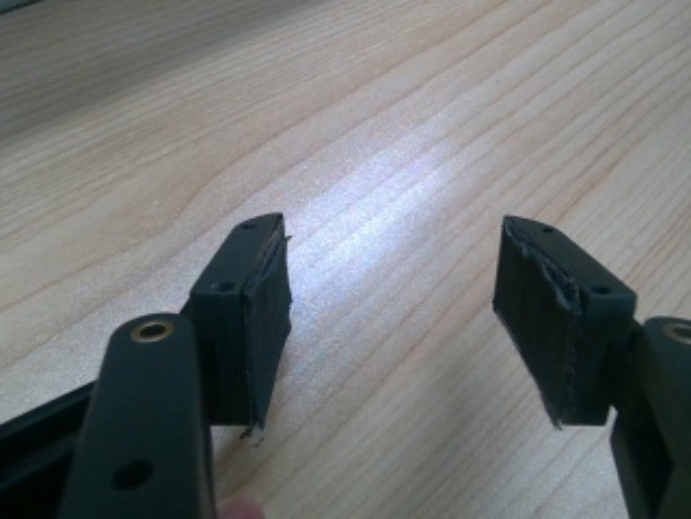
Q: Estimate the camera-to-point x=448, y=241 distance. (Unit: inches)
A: 5.3 inches.
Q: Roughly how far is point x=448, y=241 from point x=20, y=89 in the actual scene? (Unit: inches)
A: 5.0 inches.
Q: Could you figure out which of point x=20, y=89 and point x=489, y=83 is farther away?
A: Point x=489, y=83.
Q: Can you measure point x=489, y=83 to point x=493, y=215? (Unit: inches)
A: 2.1 inches.
